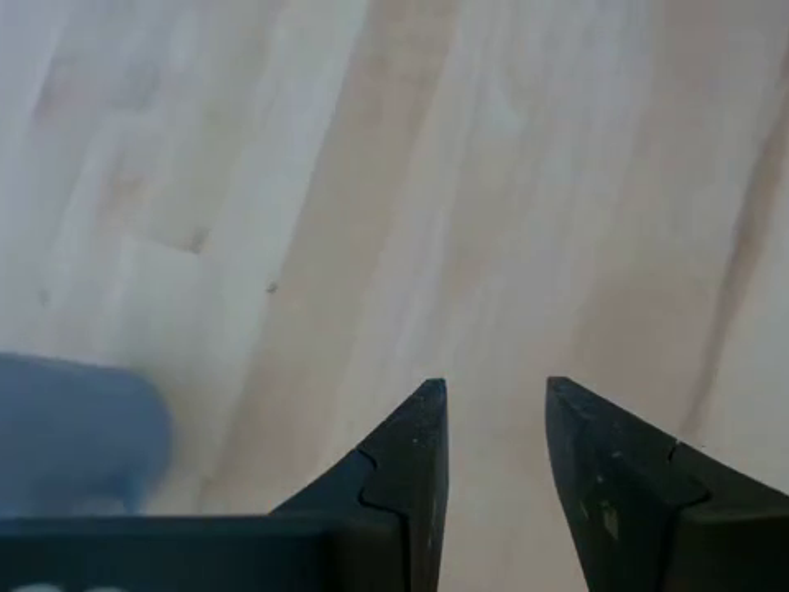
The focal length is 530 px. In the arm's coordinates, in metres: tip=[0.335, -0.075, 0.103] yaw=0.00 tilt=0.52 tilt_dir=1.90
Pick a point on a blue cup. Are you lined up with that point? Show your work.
Blue cup: pixel (41, 436)
Where the gripper would land: (520, 385)
Gap right in the image ≈ -0.166 m
Gap up in the image ≈ -0.017 m
Image right, in the arm's axes = (cos(yaw), sin(yaw)) = (cos(0.00), sin(0.00)) = (1.000, 0.000)
Image up, in the arm's axes = (-sin(yaw), cos(yaw)) = (0.000, 1.000)
Move = gap right * image right + gap up * image up = -0.166 * (1.000, 0.000) + (-0.017) * (0.000, 1.000) = (-0.166, -0.017) m
Goal = tip + move = (0.335, -0.075) + (-0.166, -0.017) = (0.169, -0.092) m
Distance to move = sqrt((-0.166)^2 + (-0.017)^2) = 0.167 m
Lined up (within 0.02 m)? 0.167 >= 0.02, so no
